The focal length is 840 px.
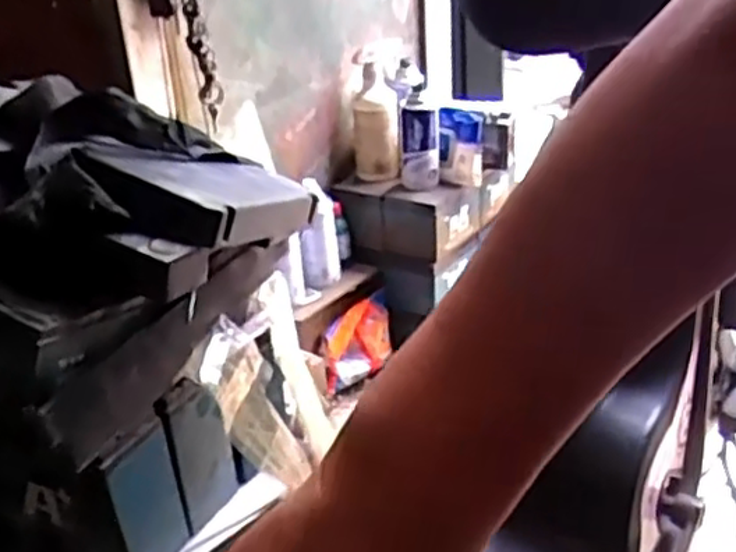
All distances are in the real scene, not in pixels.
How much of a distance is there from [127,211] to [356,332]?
71.7 centimetres

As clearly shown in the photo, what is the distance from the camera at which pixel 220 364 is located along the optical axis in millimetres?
806

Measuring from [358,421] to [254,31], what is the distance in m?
0.948

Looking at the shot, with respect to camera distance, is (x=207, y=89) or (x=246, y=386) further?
(x=207, y=89)

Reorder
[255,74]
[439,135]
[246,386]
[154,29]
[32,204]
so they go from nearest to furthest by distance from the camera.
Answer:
[32,204] < [246,386] < [154,29] < [255,74] < [439,135]

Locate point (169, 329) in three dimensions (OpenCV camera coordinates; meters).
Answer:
(-0.182, 0.049, 0.783)

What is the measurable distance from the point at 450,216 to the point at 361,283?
7.11 inches

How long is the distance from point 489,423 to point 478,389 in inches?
0.51

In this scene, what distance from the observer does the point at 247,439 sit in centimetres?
84.7

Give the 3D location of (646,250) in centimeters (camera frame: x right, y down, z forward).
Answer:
(9.8, -0.9, 29.4)

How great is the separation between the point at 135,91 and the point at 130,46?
0.177ft

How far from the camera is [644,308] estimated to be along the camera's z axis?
29.8 centimetres

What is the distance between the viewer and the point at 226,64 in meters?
1.112

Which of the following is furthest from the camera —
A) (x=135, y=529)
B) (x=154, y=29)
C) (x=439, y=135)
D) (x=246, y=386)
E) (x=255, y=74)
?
(x=439, y=135)

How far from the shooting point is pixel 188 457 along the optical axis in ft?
2.772

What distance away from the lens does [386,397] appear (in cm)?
29.8

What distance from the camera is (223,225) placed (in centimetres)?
70.1

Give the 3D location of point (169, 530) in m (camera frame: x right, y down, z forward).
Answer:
(-0.188, 0.241, 0.805)

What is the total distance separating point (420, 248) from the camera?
1379 mm

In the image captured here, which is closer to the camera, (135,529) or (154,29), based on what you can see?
(135,529)

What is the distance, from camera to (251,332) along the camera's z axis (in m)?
0.864

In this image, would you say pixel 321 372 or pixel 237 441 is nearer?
pixel 237 441

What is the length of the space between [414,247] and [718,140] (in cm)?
109.6
